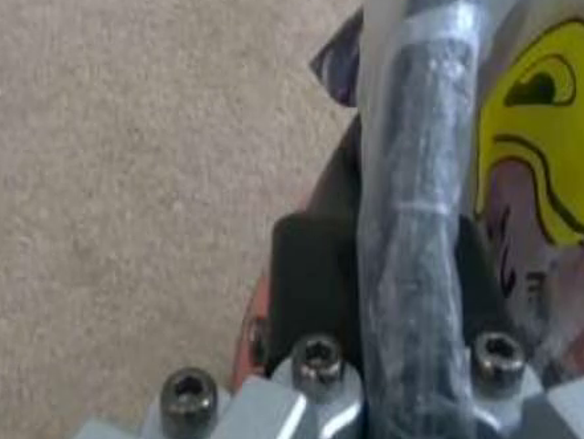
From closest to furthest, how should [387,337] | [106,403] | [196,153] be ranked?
[387,337], [106,403], [196,153]

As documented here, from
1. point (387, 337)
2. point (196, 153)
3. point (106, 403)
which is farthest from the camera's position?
point (196, 153)

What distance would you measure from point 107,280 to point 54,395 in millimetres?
58

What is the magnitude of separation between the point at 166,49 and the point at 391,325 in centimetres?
38.6

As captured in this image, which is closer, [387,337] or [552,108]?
[387,337]

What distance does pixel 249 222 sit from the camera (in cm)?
42.8

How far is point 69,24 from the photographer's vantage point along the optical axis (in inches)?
17.20

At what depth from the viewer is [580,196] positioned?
0.621 ft

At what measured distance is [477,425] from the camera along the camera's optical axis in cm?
8.8

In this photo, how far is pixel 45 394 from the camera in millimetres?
373

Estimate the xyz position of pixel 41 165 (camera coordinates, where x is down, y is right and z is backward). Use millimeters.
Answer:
(-26, -157, -408)

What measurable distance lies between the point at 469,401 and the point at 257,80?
384 millimetres

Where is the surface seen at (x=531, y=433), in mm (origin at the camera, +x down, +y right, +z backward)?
(21, 31, -84)

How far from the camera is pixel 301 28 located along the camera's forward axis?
0.477 m

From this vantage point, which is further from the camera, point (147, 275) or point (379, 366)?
point (147, 275)

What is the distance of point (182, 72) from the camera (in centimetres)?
44.5

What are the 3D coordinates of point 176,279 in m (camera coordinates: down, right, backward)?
(0.028, -0.072, -0.407)

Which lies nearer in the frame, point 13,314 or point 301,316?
point 301,316

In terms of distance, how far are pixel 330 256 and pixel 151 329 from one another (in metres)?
0.303

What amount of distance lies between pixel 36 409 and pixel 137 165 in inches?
4.99

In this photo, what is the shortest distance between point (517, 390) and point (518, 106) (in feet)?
0.373

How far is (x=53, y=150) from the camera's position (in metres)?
0.411

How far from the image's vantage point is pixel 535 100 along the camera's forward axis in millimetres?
185
